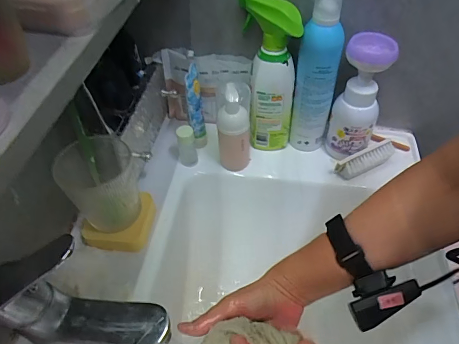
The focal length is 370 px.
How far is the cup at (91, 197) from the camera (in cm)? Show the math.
Edges: (100, 135), (101, 231)
Actual size ≈ 12.2 cm
Size in pixels = √((101 - 100)² + (231 - 135)²) = 96 px
Depth = focal length · actual size / size in pixels = 370 · 12.2 / 96 = 47.0 cm
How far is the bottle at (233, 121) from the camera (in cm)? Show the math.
Edges: (232, 82), (234, 171)
Actual size ≈ 13.3 cm
Size in pixels = √((234 - 232)² + (171 - 82)²) = 89 px
Depth = focal length · actual size / size in pixels = 370 · 13.3 / 89 = 55.3 cm
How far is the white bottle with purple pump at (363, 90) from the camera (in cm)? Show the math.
Edges: (379, 32), (336, 159)
Actual size ≈ 19.7 cm
Size in pixels = √((379 - 336)² + (159 - 32)²) = 134 px
Depth = focal length · actual size / size in pixels = 370 · 19.7 / 134 = 54.4 cm
